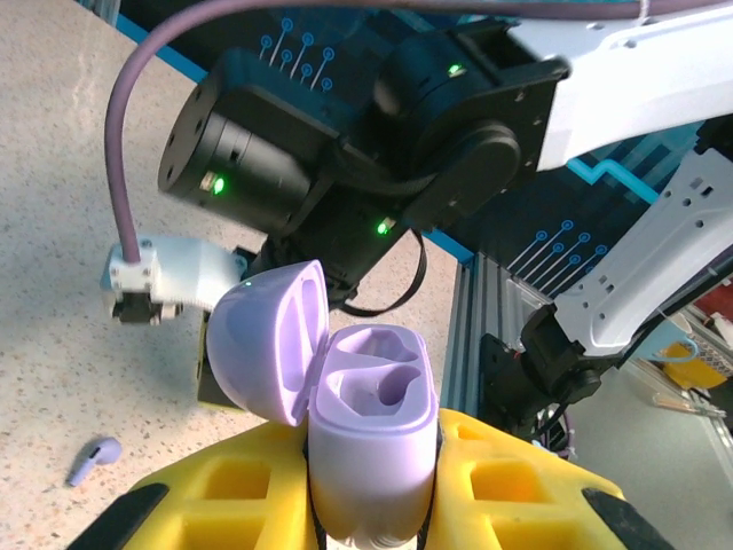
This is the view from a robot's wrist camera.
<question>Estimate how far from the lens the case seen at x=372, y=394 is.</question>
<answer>7.8 cm</answer>
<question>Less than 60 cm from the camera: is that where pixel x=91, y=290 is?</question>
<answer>yes</answer>
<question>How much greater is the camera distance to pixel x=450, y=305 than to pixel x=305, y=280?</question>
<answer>53.3 cm</answer>
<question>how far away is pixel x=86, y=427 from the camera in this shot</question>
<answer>29.1 cm</answer>
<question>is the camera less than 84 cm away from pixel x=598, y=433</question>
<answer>yes</answer>
